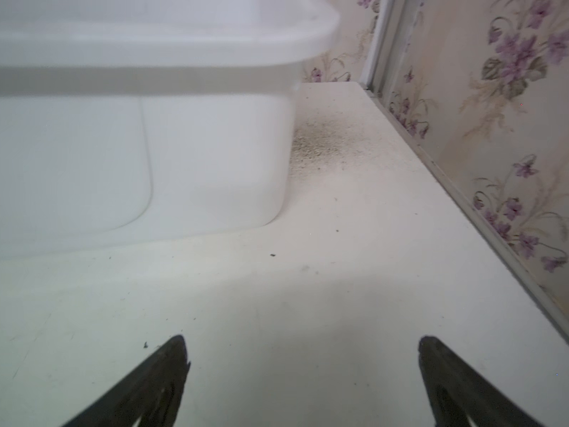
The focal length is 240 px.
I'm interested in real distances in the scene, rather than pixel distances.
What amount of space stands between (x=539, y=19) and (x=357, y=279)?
1.003ft

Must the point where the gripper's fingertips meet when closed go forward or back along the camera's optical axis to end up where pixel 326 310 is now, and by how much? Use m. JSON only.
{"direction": "forward", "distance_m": 0.077}

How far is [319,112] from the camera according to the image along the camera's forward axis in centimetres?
33.9

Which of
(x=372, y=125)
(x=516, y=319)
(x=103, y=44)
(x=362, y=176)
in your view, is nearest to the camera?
(x=103, y=44)

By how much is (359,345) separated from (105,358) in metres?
0.160

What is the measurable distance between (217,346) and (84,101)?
0.139m

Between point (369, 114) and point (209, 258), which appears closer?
point (209, 258)

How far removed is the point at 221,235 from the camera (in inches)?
8.21

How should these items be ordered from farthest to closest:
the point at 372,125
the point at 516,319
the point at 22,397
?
the point at 372,125 → the point at 516,319 → the point at 22,397

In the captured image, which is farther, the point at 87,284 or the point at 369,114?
the point at 369,114

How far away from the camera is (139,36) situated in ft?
0.280

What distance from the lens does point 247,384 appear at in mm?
145

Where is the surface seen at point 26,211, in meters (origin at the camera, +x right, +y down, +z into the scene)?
(-0.139, -0.001, 0.139)

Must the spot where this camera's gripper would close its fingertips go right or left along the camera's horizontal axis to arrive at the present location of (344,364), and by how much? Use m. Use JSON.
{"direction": "right", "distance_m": 0.033}

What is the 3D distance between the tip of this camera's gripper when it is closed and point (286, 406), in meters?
0.070

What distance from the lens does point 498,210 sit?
10.97 inches

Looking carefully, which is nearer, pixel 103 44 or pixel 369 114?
pixel 103 44

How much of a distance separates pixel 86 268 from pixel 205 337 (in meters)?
0.107

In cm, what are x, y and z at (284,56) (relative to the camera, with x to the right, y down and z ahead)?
(0.0, -5.7, 9.2)

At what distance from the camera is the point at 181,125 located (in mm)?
115

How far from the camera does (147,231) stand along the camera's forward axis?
177mm

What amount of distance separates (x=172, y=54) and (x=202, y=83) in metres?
0.019

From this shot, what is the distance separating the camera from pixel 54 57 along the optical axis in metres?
0.082

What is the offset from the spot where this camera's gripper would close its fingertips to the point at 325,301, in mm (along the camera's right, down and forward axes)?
(25, 11, 80)

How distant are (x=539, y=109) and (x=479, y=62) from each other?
0.095 m

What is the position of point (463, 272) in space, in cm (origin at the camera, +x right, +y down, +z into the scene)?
(15.1, 4.6, 19.2)

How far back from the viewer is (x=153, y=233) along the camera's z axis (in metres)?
0.181
